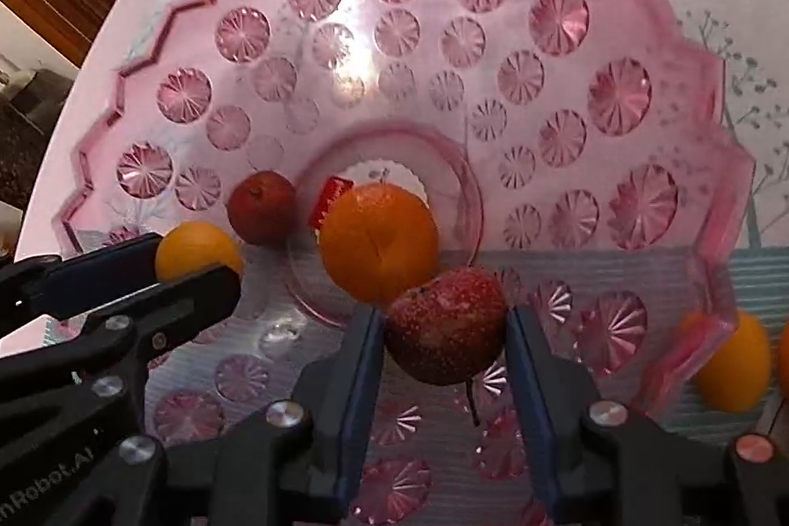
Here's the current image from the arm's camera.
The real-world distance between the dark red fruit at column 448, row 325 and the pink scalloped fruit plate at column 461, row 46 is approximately 5.7 in.
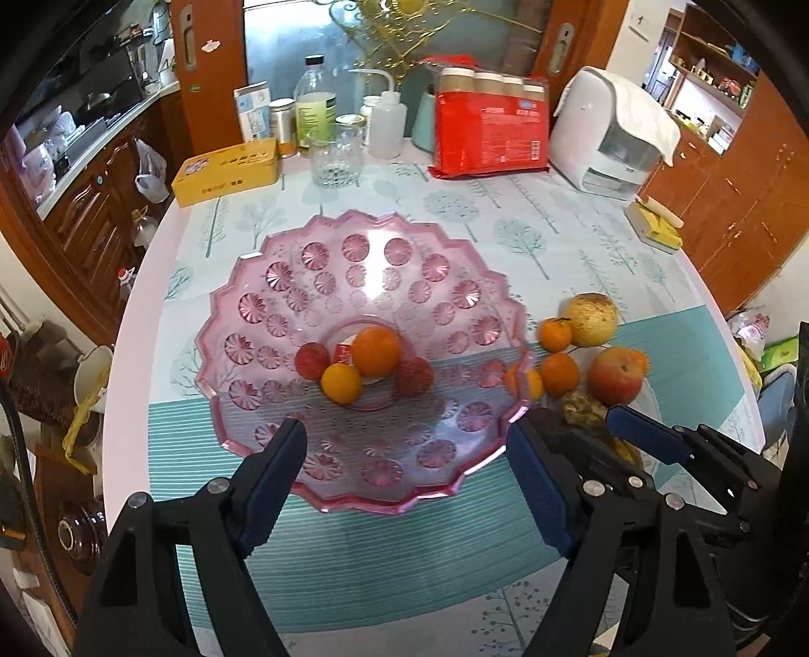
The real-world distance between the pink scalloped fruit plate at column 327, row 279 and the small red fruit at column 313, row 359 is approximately 3.7 in.
